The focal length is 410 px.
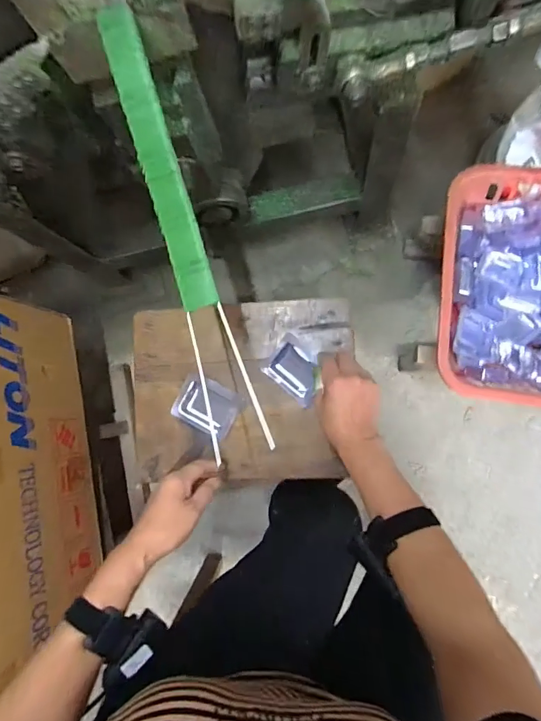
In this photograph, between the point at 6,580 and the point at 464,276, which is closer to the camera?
the point at 6,580

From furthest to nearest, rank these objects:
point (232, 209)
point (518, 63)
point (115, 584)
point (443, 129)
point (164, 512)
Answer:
point (443, 129) > point (518, 63) > point (232, 209) > point (164, 512) > point (115, 584)

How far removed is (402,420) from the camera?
40.34 inches

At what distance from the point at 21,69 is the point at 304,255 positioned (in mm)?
726

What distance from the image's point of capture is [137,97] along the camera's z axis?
405 millimetres

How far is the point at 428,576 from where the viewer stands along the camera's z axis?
38.0cm

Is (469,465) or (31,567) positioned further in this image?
(469,465)

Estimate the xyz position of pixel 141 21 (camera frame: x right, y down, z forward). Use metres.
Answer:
(-0.130, -0.342, 0.415)

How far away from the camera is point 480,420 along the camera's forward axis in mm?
981

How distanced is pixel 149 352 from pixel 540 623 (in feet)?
3.574

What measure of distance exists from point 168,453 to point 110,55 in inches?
18.24

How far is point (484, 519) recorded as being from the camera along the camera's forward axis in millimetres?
1000

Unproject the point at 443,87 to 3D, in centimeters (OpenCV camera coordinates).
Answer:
(42.9, -68.0, 102.2)

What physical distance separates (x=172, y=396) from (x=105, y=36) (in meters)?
0.414

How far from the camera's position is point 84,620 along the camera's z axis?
372 millimetres

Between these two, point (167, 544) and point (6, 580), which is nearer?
point (167, 544)

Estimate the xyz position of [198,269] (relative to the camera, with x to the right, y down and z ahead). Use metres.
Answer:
(-0.069, -0.088, 0.396)

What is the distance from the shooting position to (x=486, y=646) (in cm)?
34.1

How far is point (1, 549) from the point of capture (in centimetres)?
56.1

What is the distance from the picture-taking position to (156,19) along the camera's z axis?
42.0 centimetres

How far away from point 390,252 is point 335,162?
34.9 cm

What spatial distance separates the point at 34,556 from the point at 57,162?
78.7cm

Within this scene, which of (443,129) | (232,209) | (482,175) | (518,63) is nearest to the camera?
(482,175)
